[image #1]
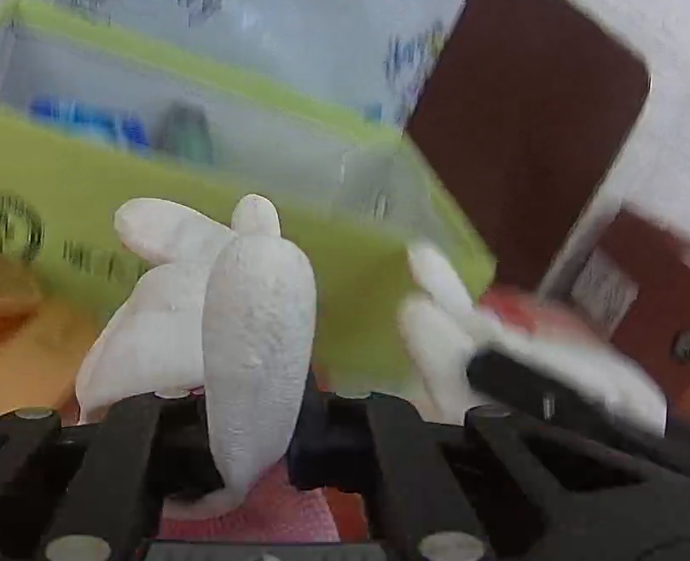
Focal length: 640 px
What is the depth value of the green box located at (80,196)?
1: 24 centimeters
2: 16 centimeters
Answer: 1
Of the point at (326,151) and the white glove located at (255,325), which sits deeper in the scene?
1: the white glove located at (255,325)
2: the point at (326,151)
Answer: 2
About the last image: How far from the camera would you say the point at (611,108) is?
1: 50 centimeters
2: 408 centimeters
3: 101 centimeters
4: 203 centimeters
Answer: 1
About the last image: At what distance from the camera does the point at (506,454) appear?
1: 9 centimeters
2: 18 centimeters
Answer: 1
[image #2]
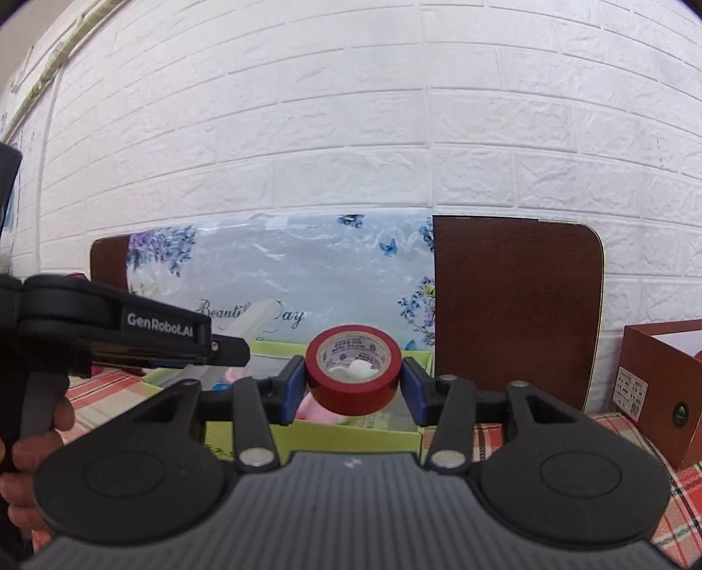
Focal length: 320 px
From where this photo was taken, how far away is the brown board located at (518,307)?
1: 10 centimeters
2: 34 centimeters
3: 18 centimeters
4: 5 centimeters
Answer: 2
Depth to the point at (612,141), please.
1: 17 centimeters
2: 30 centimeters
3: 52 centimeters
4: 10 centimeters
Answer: 2
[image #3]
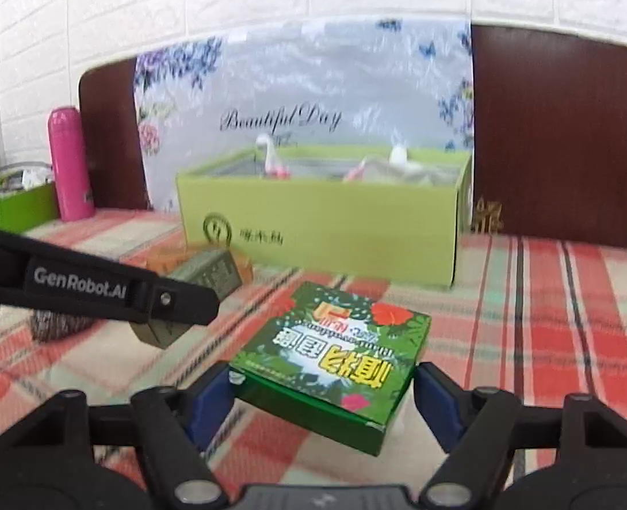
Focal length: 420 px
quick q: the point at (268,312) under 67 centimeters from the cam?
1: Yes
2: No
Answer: 1
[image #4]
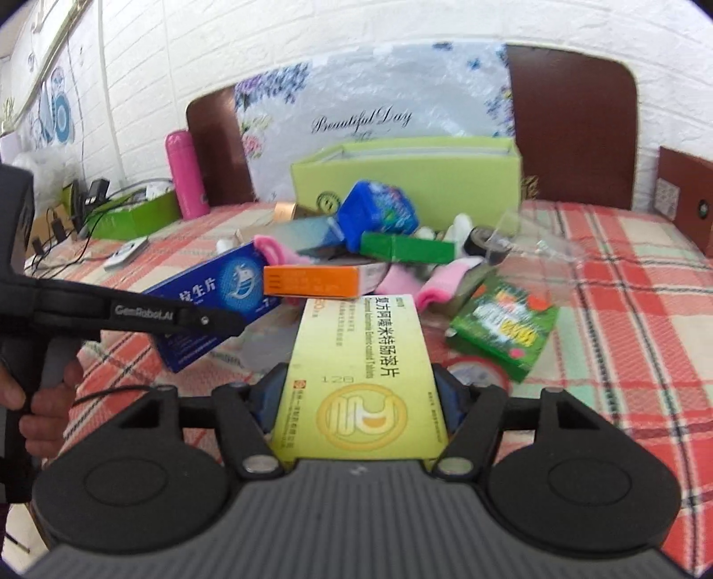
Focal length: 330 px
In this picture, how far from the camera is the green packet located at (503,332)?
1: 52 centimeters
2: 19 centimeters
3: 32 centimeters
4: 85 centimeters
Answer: 2
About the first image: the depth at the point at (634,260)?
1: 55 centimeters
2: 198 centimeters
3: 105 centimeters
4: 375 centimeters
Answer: 1
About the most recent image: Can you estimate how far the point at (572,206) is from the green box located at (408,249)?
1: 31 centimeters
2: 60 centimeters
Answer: 1
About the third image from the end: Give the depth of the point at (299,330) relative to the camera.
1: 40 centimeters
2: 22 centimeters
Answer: 1
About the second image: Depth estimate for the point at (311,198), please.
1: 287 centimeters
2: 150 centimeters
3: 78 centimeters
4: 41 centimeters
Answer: 4
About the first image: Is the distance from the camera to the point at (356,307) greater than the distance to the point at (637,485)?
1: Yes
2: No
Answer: 1
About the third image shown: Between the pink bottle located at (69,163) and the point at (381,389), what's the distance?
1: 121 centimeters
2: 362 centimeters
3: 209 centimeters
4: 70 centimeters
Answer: 4
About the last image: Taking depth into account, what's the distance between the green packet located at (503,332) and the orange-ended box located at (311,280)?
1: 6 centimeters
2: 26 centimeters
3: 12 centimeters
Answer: 3
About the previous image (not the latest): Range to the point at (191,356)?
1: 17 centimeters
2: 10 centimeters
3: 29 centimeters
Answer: 3
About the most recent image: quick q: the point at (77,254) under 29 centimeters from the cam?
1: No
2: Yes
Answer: 1
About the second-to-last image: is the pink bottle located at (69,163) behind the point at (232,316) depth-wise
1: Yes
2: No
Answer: 1
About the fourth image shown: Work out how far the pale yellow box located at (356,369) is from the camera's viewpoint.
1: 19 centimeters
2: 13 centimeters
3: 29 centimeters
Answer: 2
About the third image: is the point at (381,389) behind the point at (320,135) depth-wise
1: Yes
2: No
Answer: 2
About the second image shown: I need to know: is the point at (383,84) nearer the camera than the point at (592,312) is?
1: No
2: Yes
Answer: 1
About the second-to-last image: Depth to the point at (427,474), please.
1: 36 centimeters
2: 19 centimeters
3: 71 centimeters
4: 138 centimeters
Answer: 2
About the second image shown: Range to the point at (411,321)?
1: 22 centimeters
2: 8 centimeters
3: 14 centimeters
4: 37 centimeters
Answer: 4
